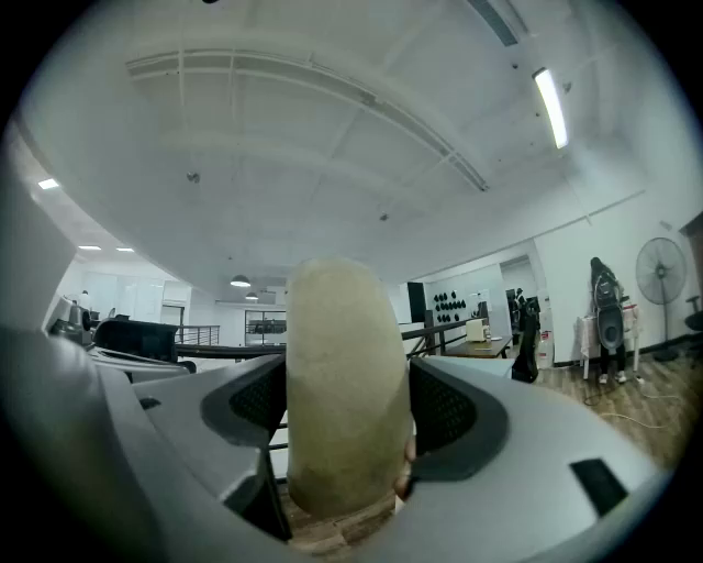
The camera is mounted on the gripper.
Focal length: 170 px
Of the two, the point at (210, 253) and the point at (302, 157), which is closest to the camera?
the point at (302, 157)

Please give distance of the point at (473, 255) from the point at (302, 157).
around 12.1 feet

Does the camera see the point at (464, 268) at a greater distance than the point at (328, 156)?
yep

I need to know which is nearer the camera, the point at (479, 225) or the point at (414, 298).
the point at (479, 225)

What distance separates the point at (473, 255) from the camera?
around 9.7 feet

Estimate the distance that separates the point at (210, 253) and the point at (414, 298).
around 24.3 feet

